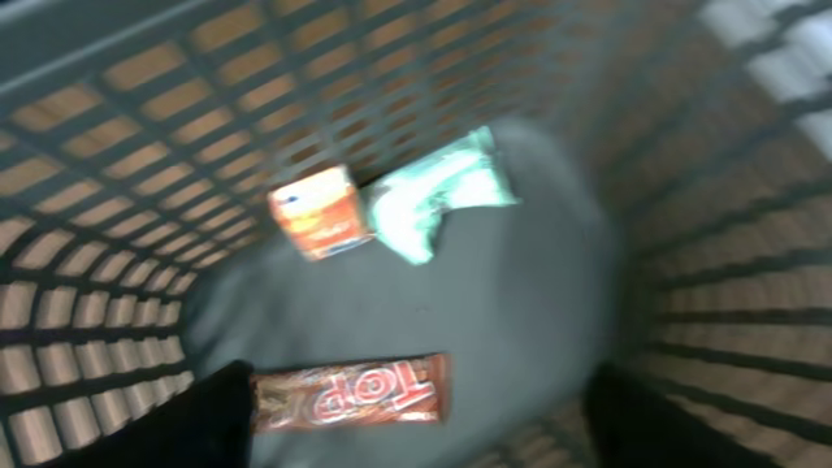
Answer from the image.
Query: Please say distance from gripper finger tip until the orange carton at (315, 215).
Result: 21.9 cm
Query: Please say distance from gripper finger tip until the mint-green packet.
Result: 24.4 cm
Query: Please say distance from gripper finger tip until the basket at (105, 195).
Result: 21.3 cm
Query: Please say distance from gripper finger tip until the brown-and-red chocolate bar.
Result: 24.5 cm
